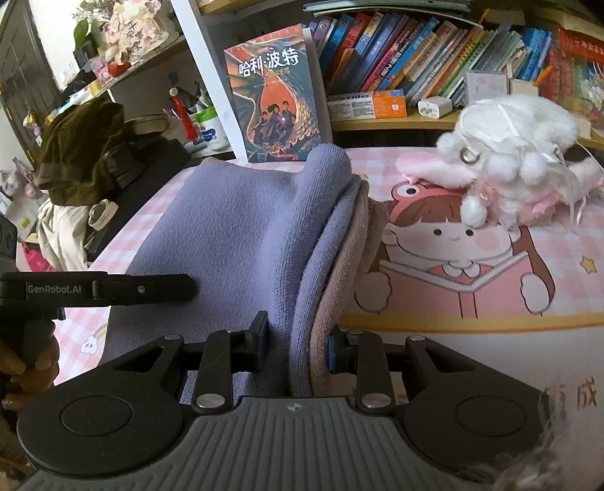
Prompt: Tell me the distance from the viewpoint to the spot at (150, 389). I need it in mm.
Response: Around 55 millimetres.

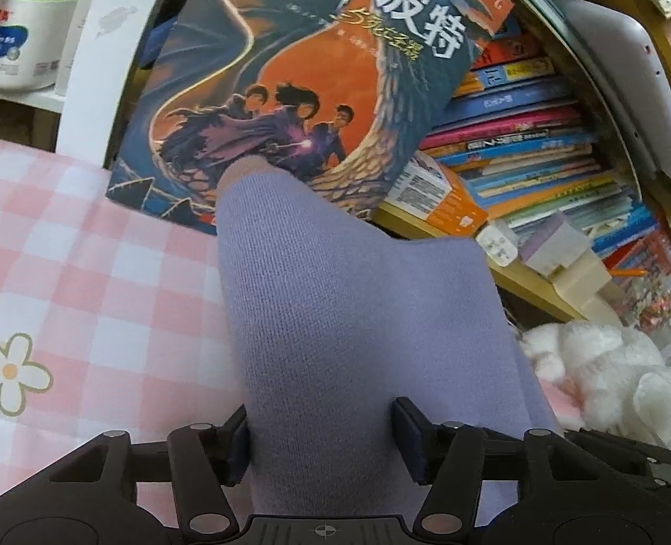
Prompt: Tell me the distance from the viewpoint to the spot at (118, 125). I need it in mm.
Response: Around 207 millimetres.

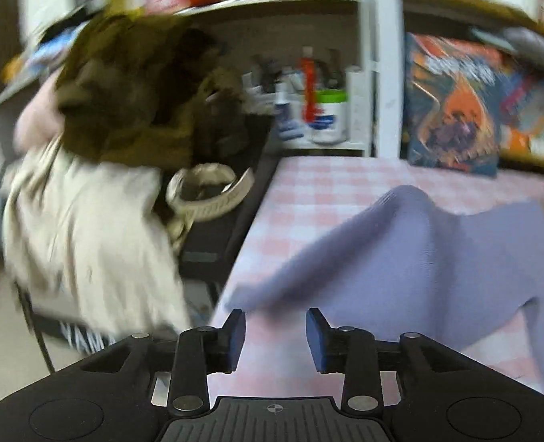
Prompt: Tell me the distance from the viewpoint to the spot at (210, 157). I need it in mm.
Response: Around 378 millimetres.

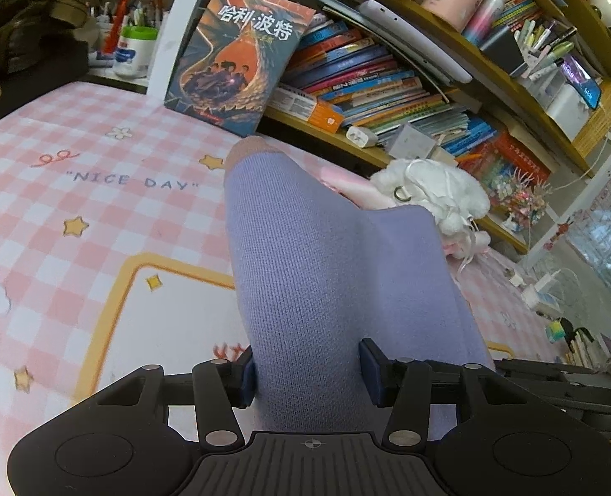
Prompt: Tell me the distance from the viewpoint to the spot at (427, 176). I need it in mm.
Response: Around 364 millimetres.

